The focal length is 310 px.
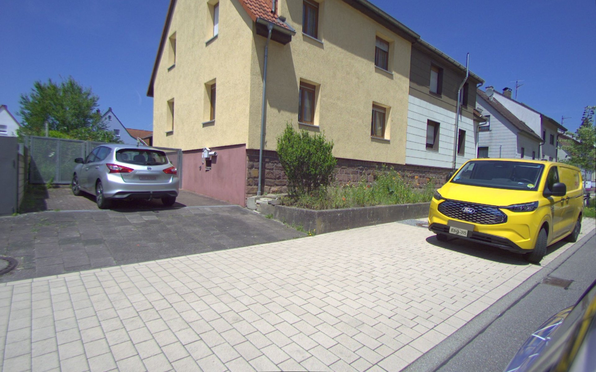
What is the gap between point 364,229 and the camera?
7794 mm

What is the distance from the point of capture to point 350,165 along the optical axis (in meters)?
12.1

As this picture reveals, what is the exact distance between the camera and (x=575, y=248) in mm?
7037

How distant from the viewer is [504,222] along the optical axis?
548cm

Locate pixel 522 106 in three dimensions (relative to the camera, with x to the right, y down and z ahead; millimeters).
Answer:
(24412, -7859, 32955)

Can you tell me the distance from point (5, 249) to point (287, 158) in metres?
5.49

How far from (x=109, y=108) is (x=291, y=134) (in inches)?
2518

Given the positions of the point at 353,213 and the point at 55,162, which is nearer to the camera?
the point at 353,213

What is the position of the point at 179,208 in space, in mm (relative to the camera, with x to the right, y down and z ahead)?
(-2941, 648, 7926)

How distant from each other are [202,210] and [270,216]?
180cm

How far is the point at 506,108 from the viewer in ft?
101

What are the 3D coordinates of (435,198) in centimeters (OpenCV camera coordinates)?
(302, 34, 660)

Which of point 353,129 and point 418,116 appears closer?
point 353,129

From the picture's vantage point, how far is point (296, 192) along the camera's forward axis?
802 cm

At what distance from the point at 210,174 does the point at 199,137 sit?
164cm

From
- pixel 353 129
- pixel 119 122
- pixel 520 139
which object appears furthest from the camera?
pixel 119 122

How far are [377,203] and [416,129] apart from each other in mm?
7679

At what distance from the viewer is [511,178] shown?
6536 millimetres

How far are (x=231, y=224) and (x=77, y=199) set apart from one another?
4520mm

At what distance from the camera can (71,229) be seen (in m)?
5.54

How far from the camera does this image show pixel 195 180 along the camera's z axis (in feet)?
38.9

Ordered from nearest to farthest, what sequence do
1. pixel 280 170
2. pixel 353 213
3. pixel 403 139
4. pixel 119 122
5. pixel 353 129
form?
pixel 353 213 < pixel 280 170 < pixel 353 129 < pixel 403 139 < pixel 119 122

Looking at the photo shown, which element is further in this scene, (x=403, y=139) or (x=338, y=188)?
(x=403, y=139)
